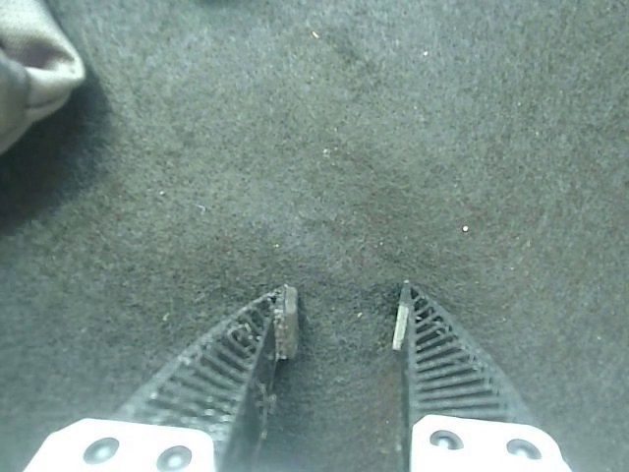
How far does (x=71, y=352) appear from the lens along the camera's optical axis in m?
0.137

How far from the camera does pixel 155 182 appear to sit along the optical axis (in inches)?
5.34

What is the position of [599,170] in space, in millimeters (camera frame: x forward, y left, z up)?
(133, -86, 17)

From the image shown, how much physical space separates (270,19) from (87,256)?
88 millimetres

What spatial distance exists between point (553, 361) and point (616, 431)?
3.1 cm

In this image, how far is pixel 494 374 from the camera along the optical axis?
98 mm

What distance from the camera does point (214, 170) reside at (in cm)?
13.6

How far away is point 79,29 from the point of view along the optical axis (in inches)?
5.08

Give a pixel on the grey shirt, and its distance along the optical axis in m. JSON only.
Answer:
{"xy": [29, 59], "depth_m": 0.124}

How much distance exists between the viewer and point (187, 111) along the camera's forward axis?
135mm

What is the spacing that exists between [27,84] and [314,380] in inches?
4.56

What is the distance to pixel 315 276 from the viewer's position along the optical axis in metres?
0.138

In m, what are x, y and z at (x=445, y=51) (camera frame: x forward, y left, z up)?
(0.129, -0.039, 0.051)

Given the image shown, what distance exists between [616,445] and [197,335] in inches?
5.29

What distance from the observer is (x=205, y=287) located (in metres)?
0.138
